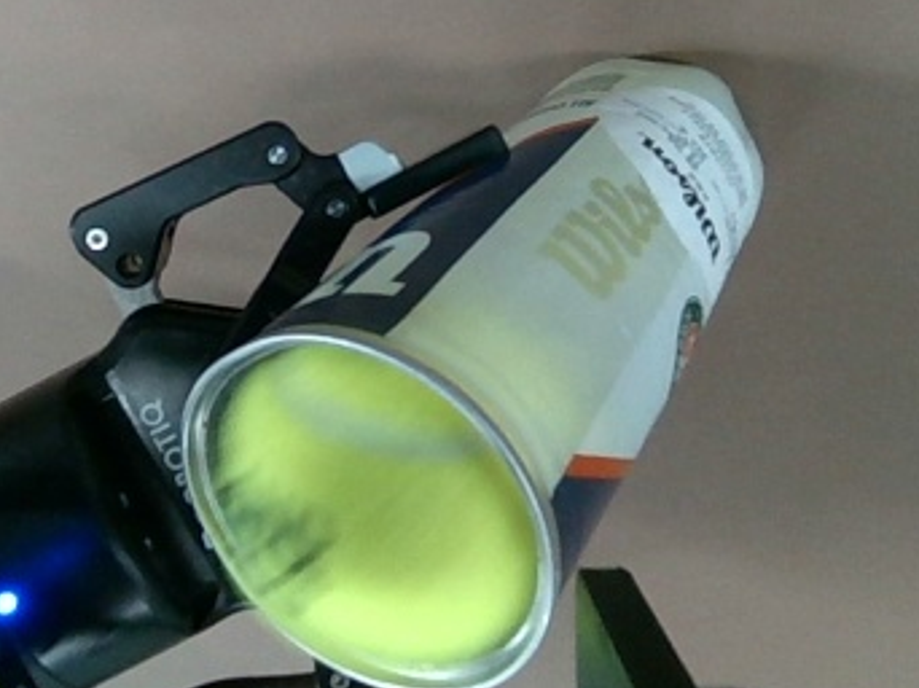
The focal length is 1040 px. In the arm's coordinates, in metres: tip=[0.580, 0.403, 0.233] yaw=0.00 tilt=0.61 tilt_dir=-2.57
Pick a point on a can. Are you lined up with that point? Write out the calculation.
Can: pixel (407, 460)
Spot straight below the gripper: (388, 451)
Gap right in the image ≈ 0.003 m
Gap up in the image ≈ -0.001 m
Image right, in the arm's axes = (cos(yaw), sin(yaw)) = (cos(0.00), sin(0.00)) = (1.000, 0.000)
Image up, in the arm's axes = (-sin(yaw), cos(yaw)) = (0.000, 1.000)
Move = gap right · image right + gap up · image up = 0.003 · (1.000, 0.000) + (-0.001) · (0.000, 1.000) = (0.003, -0.001) m
Goal = tip + move = (0.580, 0.403) + (0.003, -0.001) = (0.583, 0.402) m
Distance to move = √(0.003² + (-0.001)²) = 0.003 m
Lined up (within 0.02 m)? 0.003 < 0.02, so yes
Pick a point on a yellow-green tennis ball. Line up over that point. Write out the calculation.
Yellow-green tennis ball: pixel (377, 528)
Spot straight below the gripper: (388, 451)
Gap right in the image ≈ 0.000 m
Gap up in the image ≈ -0.015 m
Image right, in the arm's axes = (cos(yaw), sin(yaw)) = (cos(0.00), sin(0.00)) = (1.000, 0.000)
Image up, in the arm's axes = (-sin(yaw), cos(yaw)) = (0.000, 1.000)
Move = gap right · image right + gap up · image up = 0.000 · (1.000, 0.000) + (-0.015) · (0.000, 1.000) = (0.000, -0.015) m
Goal = tip + move = (0.580, 0.403) + (0.000, -0.015) = (0.580, 0.388) m
Distance to move = √(0.000² + (-0.015)²) = 0.015 m
Already lined up (within 0.02 m)? 0.015 < 0.02, so yes
